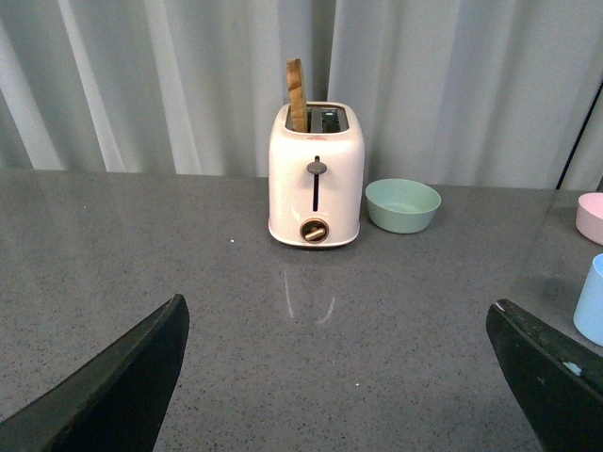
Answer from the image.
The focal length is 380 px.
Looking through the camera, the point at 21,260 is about 53 centimeters away.
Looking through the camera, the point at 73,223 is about 62 centimeters away.
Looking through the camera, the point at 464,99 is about 68 centimeters away.
